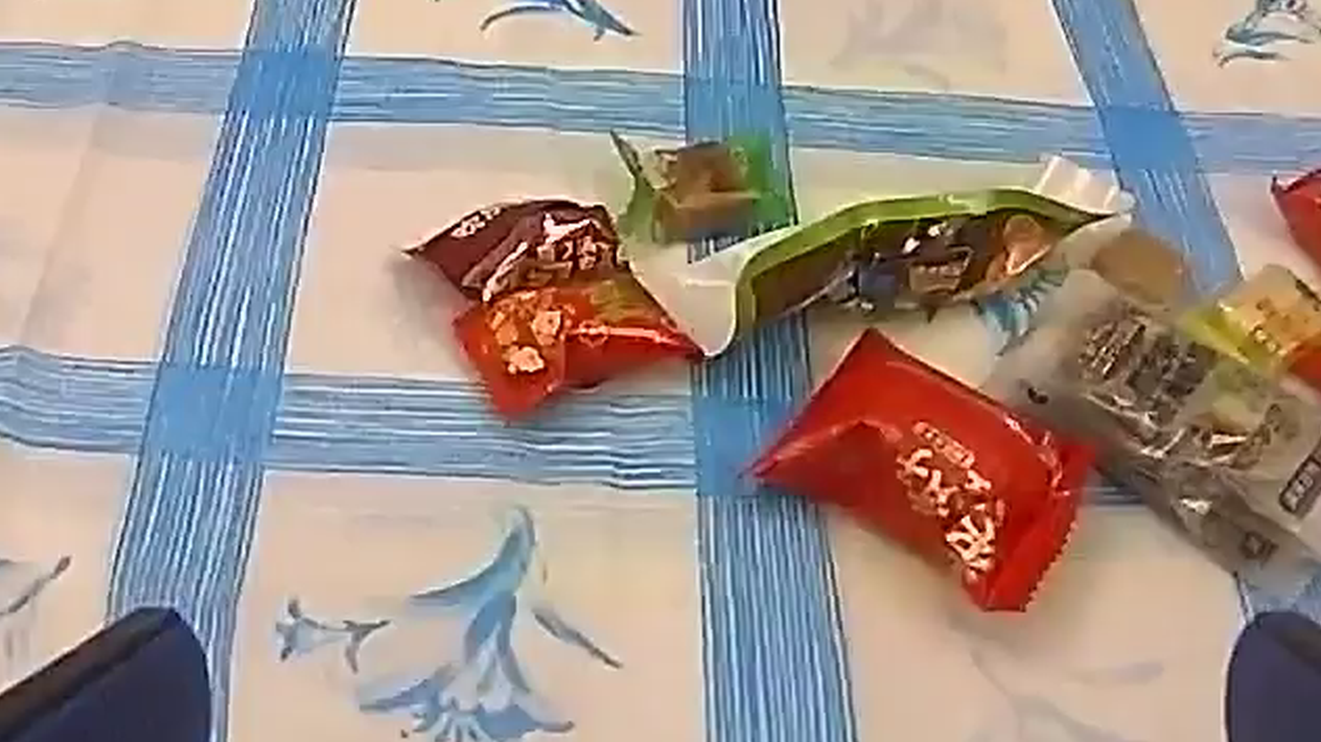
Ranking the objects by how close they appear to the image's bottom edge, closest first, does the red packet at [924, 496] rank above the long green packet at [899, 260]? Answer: Yes
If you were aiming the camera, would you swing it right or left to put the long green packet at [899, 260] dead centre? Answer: Right
